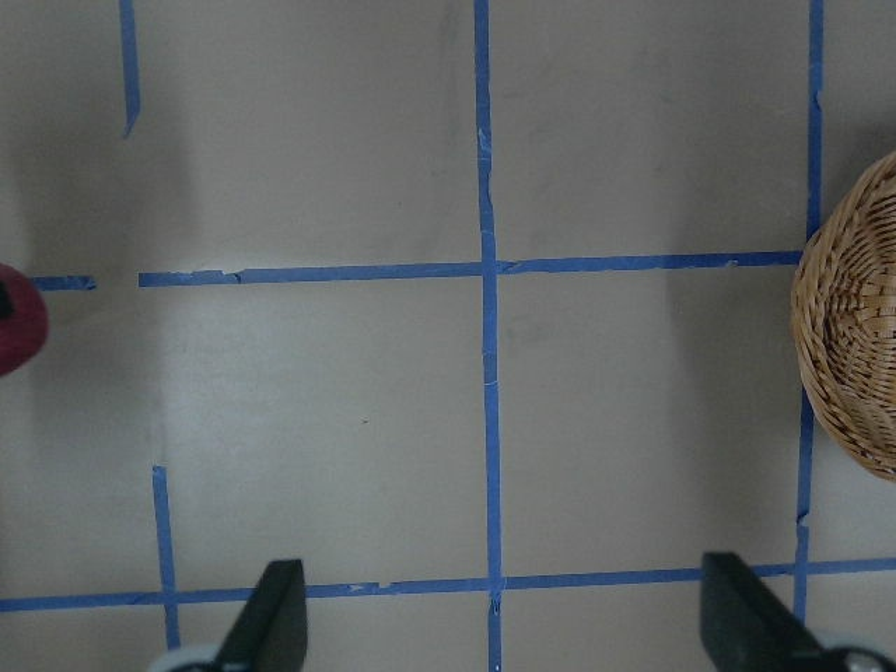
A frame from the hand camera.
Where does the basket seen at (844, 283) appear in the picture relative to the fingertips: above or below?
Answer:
Above.
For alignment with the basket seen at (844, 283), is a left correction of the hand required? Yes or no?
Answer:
No.
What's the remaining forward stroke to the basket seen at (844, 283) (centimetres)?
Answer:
31 centimetres.
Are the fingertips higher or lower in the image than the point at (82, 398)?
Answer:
Lower.
